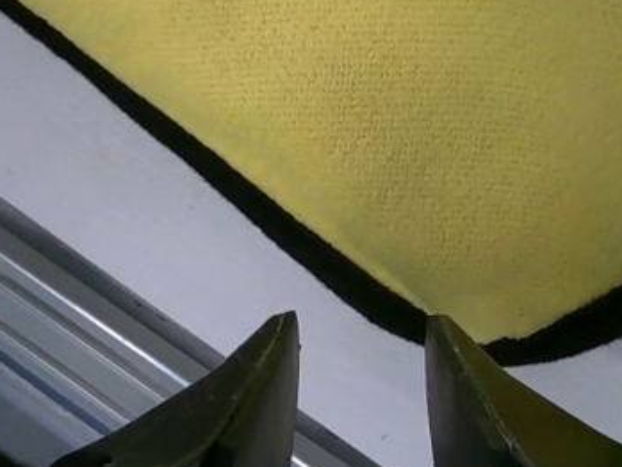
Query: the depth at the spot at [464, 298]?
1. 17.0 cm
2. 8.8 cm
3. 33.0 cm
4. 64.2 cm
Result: 1.
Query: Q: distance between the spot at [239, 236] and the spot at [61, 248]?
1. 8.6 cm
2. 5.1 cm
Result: 1.
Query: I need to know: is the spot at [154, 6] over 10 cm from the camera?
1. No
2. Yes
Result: 2.
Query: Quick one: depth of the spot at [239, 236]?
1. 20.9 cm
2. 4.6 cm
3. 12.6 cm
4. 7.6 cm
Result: 1.
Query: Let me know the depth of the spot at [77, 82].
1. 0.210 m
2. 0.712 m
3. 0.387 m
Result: 1.
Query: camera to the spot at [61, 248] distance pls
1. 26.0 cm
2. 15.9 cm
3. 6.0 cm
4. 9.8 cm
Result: 1.
